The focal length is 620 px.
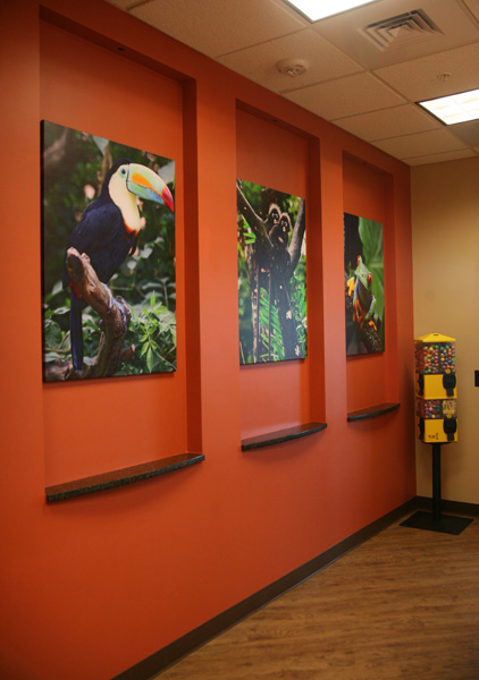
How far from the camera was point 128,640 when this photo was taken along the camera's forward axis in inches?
110

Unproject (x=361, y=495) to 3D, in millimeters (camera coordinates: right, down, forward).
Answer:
(935, 1196, 4770)

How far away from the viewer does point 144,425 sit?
9.98 feet

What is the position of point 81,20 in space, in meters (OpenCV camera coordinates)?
(-0.67, -1.35, 2.63)

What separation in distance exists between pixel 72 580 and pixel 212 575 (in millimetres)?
951

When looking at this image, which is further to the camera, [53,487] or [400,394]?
[400,394]

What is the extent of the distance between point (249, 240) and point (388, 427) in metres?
2.31

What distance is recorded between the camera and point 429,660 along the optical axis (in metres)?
3.07

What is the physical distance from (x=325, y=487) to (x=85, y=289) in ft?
7.84

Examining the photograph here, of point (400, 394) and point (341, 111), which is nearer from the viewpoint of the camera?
point (341, 111)

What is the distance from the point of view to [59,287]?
2.59 meters

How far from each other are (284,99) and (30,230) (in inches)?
86.7

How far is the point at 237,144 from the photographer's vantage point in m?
3.73

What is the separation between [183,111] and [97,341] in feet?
4.52

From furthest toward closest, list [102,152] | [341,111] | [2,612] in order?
[341,111] > [102,152] > [2,612]

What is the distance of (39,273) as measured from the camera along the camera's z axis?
7.99 ft

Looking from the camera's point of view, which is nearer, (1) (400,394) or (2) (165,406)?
(2) (165,406)

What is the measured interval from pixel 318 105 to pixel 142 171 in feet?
5.33

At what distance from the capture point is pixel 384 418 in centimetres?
514

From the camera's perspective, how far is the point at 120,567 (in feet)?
9.07

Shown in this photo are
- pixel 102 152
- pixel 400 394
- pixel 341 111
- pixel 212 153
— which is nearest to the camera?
pixel 102 152

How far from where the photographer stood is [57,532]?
98.1 inches

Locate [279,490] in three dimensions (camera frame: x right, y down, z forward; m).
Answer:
(0.25, 0.93, 3.84)
